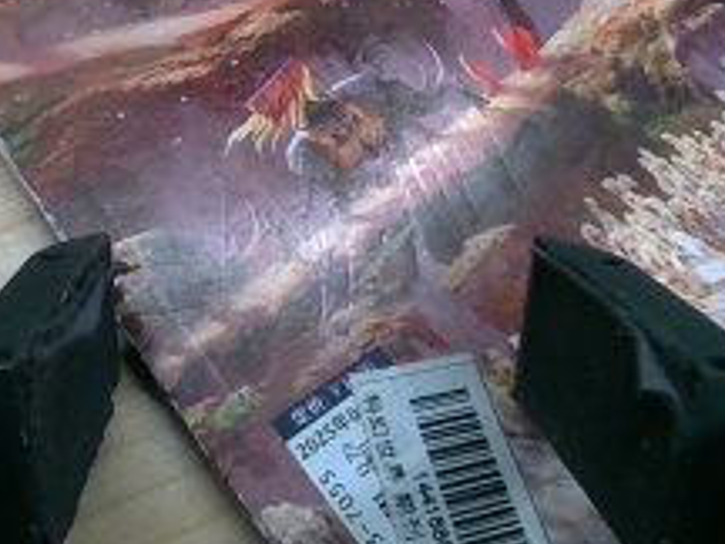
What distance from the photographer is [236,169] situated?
104mm

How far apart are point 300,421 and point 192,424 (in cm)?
1.3

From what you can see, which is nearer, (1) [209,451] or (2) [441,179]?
(1) [209,451]

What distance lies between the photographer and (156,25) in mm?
116

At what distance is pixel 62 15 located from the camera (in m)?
0.113

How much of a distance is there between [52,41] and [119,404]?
0.196ft

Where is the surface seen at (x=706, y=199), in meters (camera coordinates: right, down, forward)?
(0.053, -0.011, 0.123)

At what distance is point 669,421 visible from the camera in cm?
7.0

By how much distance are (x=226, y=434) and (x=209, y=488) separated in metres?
0.010

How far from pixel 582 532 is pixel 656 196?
5.5cm

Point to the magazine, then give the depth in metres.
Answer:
(411,99), 0.120 metres

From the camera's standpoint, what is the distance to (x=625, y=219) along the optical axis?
117 mm

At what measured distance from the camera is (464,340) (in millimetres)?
101

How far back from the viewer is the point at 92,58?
10.9 cm

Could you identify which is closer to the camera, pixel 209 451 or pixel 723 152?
pixel 209 451

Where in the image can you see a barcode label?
[451, 491]

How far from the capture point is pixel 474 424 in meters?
0.096

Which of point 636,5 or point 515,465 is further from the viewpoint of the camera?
point 636,5

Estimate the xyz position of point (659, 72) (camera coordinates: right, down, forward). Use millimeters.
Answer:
(52, -36, 137)
